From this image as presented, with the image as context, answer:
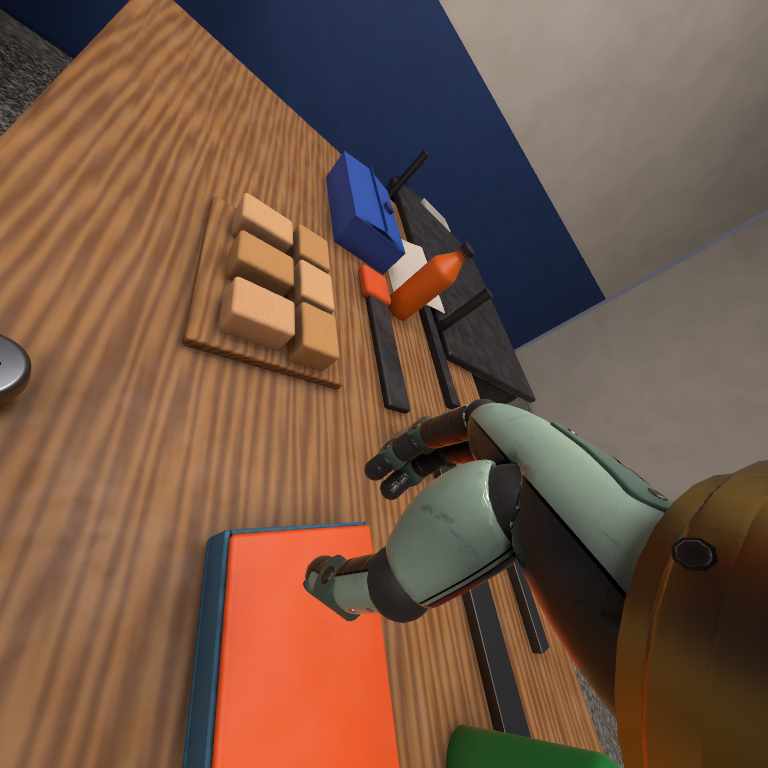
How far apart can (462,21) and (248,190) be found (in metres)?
1.95

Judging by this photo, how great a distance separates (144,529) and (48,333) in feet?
0.63

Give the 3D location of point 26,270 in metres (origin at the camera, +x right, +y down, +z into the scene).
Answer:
(-0.326, -0.103, 0.284)

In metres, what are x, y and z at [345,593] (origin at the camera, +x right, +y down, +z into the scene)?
(-0.011, 0.062, 0.092)

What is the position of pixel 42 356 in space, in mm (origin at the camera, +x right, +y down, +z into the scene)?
(-289, -23, 264)

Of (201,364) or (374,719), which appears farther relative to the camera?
(201,364)

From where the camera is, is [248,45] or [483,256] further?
[483,256]

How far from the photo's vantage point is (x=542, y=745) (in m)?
0.31

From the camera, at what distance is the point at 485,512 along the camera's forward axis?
0.228 ft

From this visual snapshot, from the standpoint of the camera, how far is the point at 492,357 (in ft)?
3.46

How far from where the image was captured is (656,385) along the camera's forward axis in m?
3.34

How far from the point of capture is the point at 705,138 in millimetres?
2325

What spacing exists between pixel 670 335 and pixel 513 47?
10.443ft

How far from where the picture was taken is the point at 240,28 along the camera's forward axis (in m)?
1.51

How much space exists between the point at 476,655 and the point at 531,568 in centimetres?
53.4

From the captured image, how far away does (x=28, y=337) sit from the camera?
263 millimetres

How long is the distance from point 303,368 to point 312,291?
117mm

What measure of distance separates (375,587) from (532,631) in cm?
65.2

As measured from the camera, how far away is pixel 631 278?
3562mm

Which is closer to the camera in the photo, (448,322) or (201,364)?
(201,364)

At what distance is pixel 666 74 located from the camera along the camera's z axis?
1.95 m

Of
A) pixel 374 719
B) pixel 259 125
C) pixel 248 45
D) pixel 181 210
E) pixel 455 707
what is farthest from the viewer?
pixel 248 45

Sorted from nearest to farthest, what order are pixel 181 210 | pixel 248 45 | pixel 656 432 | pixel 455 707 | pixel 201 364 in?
pixel 201 364, pixel 455 707, pixel 181 210, pixel 248 45, pixel 656 432
